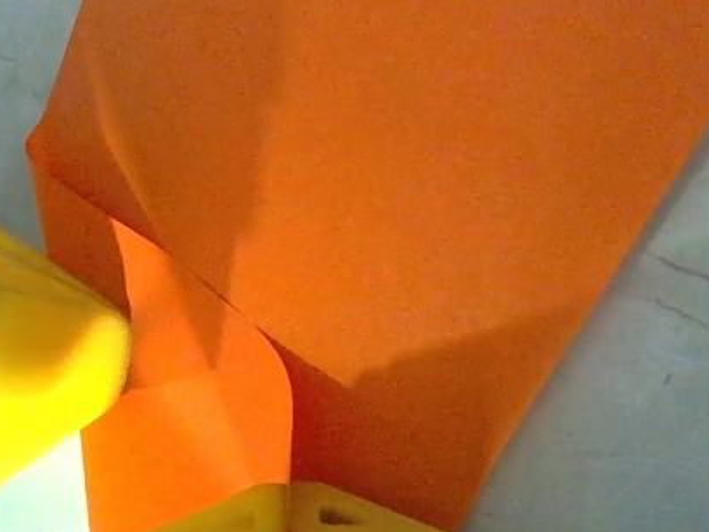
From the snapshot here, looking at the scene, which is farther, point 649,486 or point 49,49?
point 49,49

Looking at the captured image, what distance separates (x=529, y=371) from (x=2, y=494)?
0.340ft

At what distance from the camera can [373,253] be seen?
8.9cm

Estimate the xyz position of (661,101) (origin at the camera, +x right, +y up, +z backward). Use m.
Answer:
(0.032, 0.017, -0.074)

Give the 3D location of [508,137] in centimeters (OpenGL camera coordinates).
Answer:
(1.8, 1.5, -8.1)

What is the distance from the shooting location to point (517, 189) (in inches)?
3.19

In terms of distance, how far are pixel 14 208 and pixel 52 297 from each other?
0.143 ft

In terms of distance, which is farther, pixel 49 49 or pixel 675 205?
pixel 49 49

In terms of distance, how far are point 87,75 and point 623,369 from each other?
93 mm

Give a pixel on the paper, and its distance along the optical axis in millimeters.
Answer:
[460,108], 83 millimeters

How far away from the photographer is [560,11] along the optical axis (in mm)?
78

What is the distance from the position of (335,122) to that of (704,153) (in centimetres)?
4.3

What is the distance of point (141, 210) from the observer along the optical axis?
10.6 centimetres

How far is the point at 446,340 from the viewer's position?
0.085m

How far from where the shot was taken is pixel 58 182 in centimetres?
11.4

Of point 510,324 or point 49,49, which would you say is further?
point 49,49

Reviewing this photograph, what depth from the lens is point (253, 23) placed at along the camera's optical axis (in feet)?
0.315

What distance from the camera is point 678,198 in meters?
0.074
